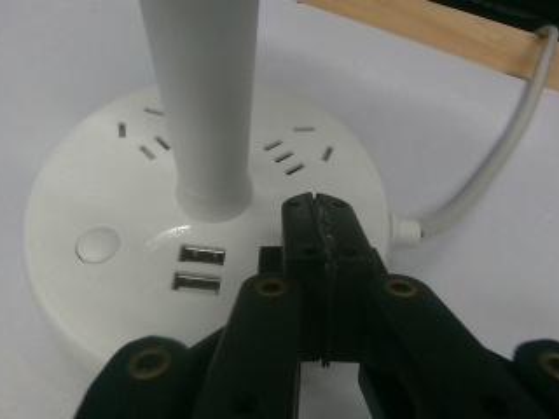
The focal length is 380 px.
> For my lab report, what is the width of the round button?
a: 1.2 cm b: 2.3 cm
a: 1.2 cm
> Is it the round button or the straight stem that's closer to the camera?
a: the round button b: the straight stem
b: the straight stem
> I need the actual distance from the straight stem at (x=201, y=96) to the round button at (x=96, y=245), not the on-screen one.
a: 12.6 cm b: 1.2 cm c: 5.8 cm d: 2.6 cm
c: 5.8 cm
